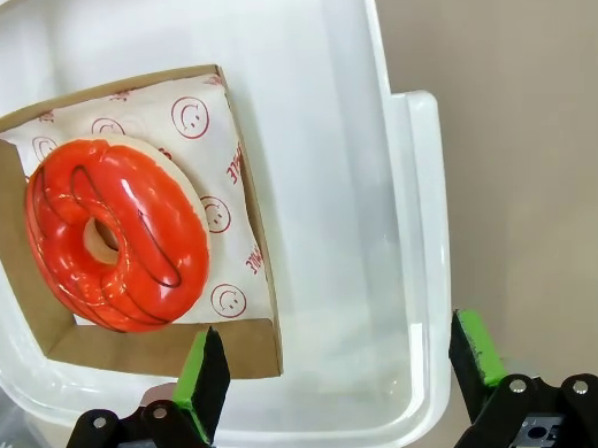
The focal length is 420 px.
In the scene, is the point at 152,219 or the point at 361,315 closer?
the point at 152,219

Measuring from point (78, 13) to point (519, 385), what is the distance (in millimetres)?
220

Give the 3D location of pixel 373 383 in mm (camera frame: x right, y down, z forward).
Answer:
(38, 82, 201)

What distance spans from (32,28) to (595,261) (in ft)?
1.006

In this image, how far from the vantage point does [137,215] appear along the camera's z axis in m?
0.150

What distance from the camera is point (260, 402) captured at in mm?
213

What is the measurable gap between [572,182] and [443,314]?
0.087 m

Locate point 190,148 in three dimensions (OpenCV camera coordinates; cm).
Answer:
(-4.6, -3.2, 17.2)

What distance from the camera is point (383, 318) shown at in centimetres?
18.8

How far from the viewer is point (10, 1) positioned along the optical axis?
15.4cm

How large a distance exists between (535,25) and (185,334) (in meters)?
0.217

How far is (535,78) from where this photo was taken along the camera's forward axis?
5.90 inches

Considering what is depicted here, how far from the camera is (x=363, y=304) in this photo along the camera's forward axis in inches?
7.36

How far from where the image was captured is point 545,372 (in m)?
0.204

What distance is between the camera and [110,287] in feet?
0.535

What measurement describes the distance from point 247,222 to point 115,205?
58mm

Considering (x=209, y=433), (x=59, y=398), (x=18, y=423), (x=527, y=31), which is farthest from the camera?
(x=18, y=423)

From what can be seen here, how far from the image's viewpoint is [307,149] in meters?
0.165

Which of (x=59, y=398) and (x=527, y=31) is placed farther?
(x=59, y=398)

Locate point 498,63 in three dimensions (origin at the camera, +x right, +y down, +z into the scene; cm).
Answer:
(8.3, -6.6, 15.0)

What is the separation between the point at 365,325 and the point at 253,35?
0.137 m

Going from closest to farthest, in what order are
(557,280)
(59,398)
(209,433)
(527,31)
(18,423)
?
(209,433) < (527,31) < (557,280) < (59,398) < (18,423)
